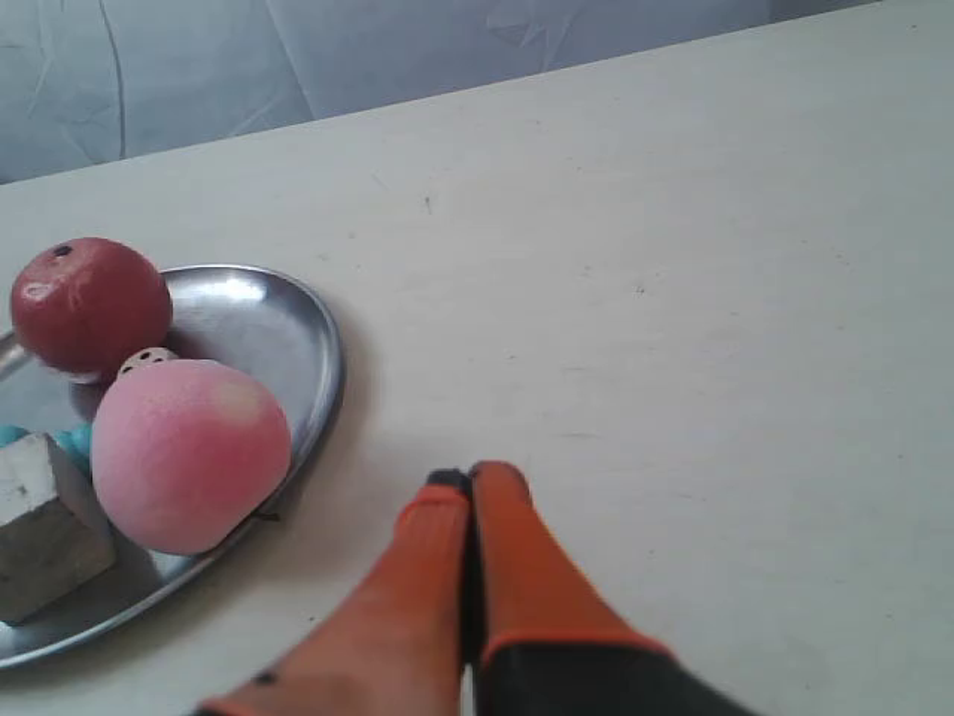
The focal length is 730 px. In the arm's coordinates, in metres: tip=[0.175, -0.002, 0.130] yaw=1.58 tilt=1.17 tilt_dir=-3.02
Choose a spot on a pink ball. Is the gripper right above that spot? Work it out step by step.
Pink ball: pixel (188, 452)
Spot straight below the gripper: below the image
Error right in the image ≈ -0.126 m
Error up in the image ≈ 0.097 m
Image right, in the arm's axes = (cos(yaw), sin(yaw)) = (cos(1.58), sin(1.58)) = (-0.009, 1.000)
Image up, in the arm's axes = (-sin(yaw), cos(yaw)) = (-1.000, -0.009)
Move = error right * image right + error up * image up = -0.126 * (-0.009, 1.000) + 0.097 * (-1.000, -0.009) = (-0.096, -0.127) m
New position = tip + move = (0.175, -0.002) + (-0.096, -0.127) = (0.079, -0.129) m
Length of the move = sqrt((-0.096)^2 + (-0.127)^2) = 0.159 m
Lined up (within 0.02 m)? 0.159 >= 0.02, so no
